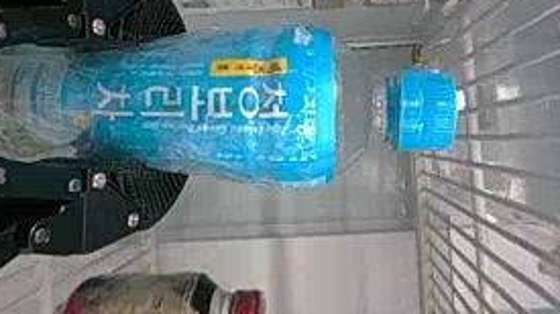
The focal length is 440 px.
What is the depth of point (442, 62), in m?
0.36
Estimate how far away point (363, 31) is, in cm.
39.7
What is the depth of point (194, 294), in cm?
29.6
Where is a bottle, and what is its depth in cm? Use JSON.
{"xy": [253, 105], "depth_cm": 12.4}
